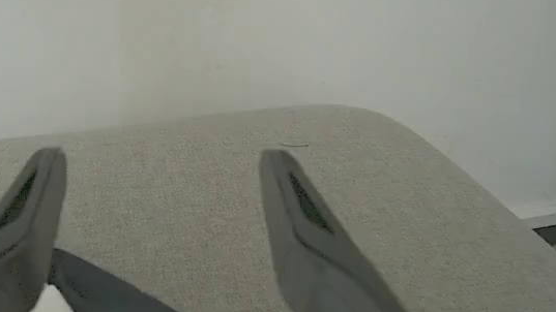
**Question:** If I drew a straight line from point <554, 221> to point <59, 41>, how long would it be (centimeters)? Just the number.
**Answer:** 71.7

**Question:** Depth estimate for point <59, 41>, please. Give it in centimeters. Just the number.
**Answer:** 46.1

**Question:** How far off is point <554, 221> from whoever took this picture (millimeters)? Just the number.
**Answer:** 820

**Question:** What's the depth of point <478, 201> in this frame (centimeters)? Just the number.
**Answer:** 36.7

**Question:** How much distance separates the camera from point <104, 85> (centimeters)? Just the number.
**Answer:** 50.1

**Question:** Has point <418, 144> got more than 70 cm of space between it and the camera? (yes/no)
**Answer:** no

